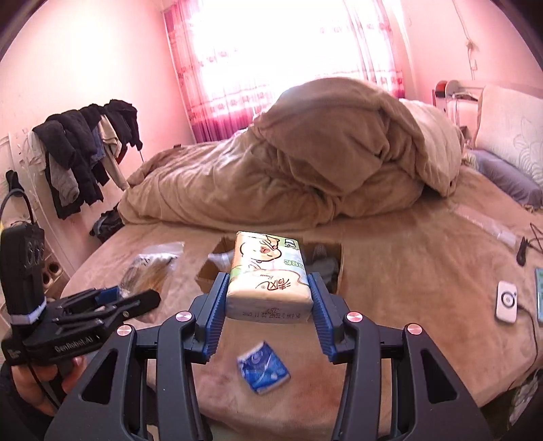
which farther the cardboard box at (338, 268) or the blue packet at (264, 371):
The cardboard box.
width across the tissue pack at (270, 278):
1.7 in.
